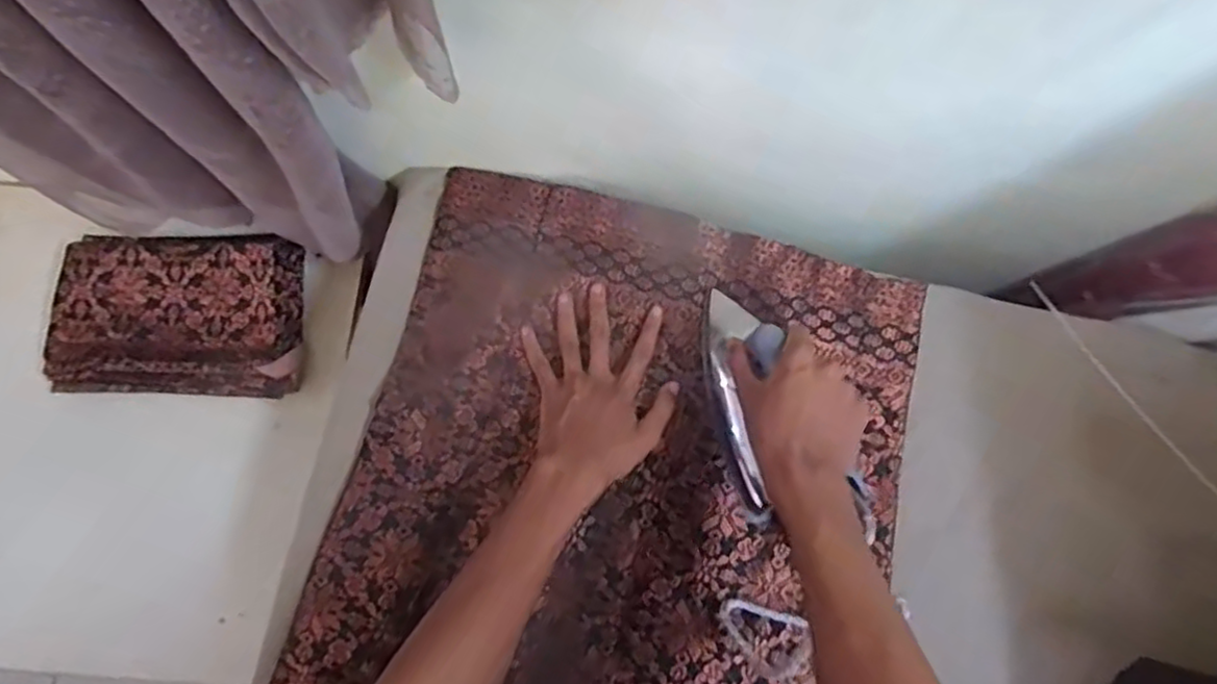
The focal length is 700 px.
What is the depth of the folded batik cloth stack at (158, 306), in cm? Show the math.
Opposite edges: (50, 309), (303, 317)
Physical size ≈ 27.4 cm
Apparent size = sqrt((303 - 50)^2 + (317 - 309)^2) = 253 px
Depth = focal length * physical size / apparent size = 700 * 27.4 / 253 = 75.8 cm
